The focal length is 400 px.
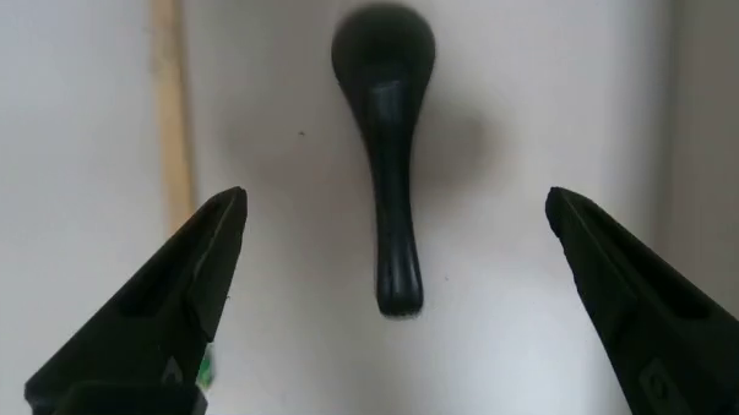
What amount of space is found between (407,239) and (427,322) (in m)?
0.046

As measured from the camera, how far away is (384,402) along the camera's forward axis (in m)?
0.208

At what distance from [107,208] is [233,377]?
4.28 inches

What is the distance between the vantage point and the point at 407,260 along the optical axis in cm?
19.3

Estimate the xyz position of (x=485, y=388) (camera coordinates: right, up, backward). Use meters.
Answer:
(0.060, -0.094, -0.206)

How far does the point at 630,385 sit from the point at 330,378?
14.9 centimetres

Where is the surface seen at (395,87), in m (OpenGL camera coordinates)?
(0.011, 0.052, -0.172)

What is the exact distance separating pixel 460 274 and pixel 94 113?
0.195 meters

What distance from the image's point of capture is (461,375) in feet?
0.673

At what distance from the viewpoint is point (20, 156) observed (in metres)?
0.195

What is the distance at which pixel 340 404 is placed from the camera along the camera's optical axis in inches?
8.22

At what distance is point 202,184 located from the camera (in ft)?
0.656

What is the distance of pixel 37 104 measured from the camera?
186 millimetres

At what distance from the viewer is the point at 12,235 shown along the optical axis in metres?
0.198

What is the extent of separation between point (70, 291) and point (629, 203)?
28.7cm

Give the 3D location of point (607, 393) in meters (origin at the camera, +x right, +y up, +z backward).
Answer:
(0.127, -0.100, -0.211)

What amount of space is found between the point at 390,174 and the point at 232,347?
121 millimetres

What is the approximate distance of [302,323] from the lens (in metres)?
0.205
